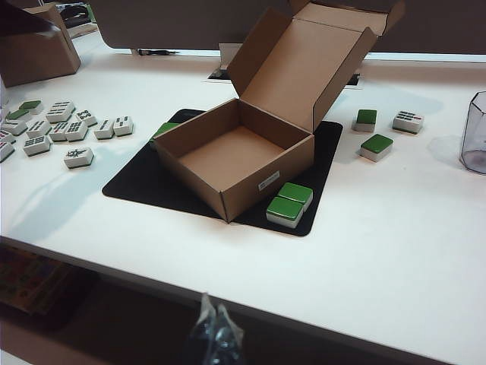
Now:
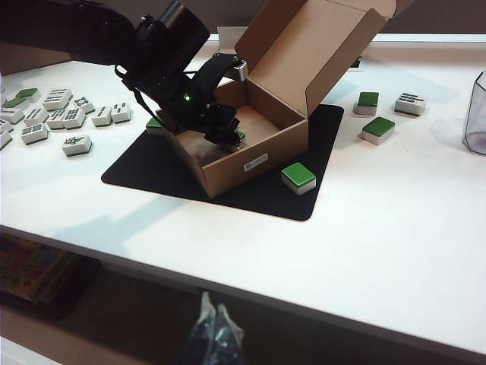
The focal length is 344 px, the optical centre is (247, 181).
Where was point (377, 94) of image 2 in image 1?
[375, 112]
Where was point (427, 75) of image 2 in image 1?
[425, 93]
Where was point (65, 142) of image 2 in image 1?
[67, 154]
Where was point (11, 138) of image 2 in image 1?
[13, 150]
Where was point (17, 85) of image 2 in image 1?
[20, 97]
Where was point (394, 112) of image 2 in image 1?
[392, 130]
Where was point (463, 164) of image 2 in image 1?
[460, 182]
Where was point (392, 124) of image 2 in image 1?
[391, 141]
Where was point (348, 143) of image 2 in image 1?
[348, 159]
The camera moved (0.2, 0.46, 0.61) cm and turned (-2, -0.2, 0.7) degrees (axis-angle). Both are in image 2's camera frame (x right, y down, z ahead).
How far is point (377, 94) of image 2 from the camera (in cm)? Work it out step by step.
Match in image 1: (375, 112)
Lens distortion: small
Corrected for the turn = (375, 112) rotated by (2, 0.2, -0.7) degrees = (376, 98)
Parallax in y = 98 - 94 = 4 px, too small to triangulate
Estimated depth ~ 63.4 cm
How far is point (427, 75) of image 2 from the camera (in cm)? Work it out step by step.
Match in image 1: (425, 93)
Lens distortion: small
Corrected for the turn = (425, 93) rotated by (2, 0.2, -0.7) degrees = (427, 78)
Parallax in y = 78 - 75 = 3 px, too small to triangulate
Estimated depth ~ 69.6 cm
